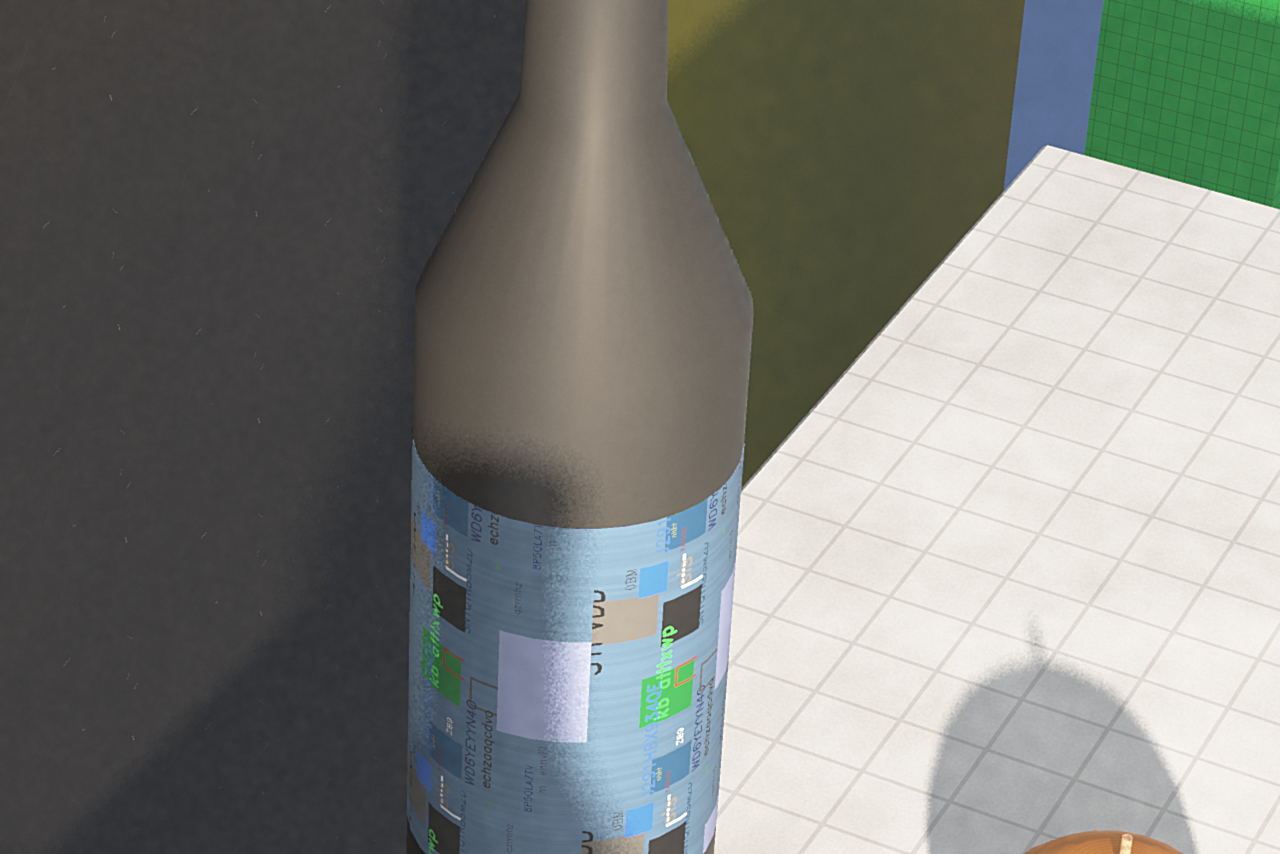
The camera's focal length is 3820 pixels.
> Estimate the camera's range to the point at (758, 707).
roughly 103.7 cm
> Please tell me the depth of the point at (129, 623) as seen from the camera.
roughly 124.0 cm
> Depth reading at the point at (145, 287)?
roughly 118.5 cm
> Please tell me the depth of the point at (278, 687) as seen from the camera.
roughly 135.7 cm
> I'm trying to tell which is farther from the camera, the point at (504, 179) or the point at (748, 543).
the point at (748, 543)
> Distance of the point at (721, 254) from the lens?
roughly 84.0 cm
